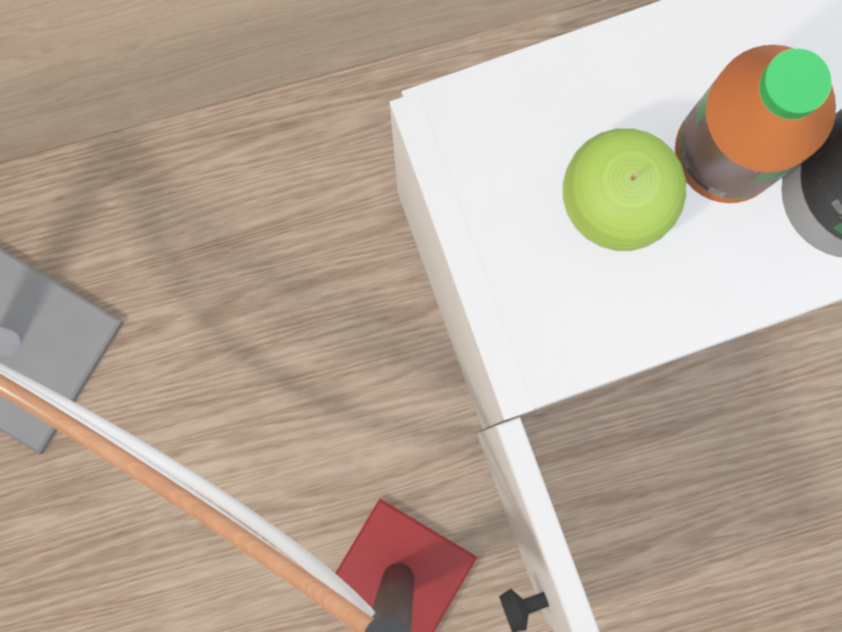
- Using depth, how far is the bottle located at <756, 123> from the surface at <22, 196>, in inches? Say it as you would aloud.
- Twenty-four inches.
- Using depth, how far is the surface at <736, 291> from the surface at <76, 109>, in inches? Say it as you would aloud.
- Forty-four inches.
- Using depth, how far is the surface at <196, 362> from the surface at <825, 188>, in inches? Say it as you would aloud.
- Twenty inches.
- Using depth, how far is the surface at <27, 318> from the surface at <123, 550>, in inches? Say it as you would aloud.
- Seven inches.
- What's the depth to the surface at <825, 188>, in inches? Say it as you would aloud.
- Twenty-eight inches.
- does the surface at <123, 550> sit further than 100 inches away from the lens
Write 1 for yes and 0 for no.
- 0
